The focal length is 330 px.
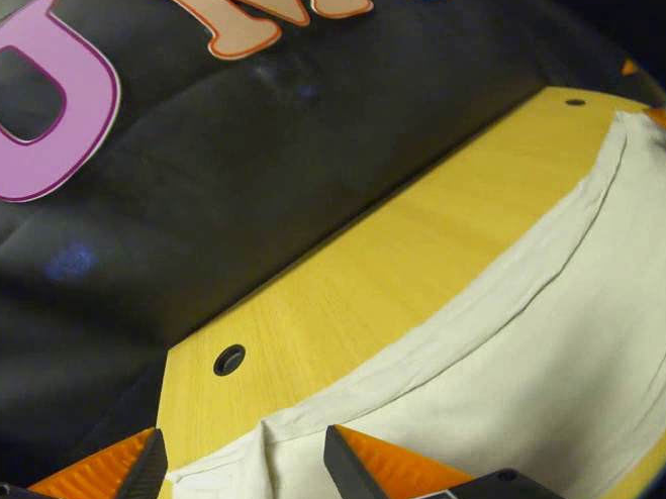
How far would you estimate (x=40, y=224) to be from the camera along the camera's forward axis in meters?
0.317

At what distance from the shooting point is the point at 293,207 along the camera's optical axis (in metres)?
0.505

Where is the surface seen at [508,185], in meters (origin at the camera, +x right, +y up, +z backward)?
(0.232, 0.099, -0.368)

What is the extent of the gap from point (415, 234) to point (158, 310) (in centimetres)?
41.2

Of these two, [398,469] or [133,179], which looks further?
[133,179]

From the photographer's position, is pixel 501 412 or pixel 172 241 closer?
pixel 501 412

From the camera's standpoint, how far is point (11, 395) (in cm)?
30.6

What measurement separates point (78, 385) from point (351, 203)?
2.017ft

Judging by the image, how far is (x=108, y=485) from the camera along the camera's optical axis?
5.7 cm

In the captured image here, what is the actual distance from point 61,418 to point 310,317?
0.562 meters

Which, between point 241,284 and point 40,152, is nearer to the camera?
point 40,152

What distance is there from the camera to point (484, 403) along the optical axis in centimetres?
17.7

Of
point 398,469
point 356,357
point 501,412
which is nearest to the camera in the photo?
point 398,469

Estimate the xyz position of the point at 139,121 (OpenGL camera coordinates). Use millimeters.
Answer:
(-242, 211, -352)

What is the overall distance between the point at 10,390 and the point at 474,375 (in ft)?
2.313

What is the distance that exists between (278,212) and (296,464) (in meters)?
0.397

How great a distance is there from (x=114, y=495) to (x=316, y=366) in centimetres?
24.9

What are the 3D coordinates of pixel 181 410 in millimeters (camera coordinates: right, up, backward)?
(-185, -235, -331)

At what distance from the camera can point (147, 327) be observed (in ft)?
1.500

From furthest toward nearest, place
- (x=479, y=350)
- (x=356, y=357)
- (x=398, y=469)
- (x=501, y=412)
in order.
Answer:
(x=356, y=357)
(x=479, y=350)
(x=501, y=412)
(x=398, y=469)

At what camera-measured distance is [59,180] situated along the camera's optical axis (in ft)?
1.038

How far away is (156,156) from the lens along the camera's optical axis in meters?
0.382

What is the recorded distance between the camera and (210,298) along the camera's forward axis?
1.640 feet
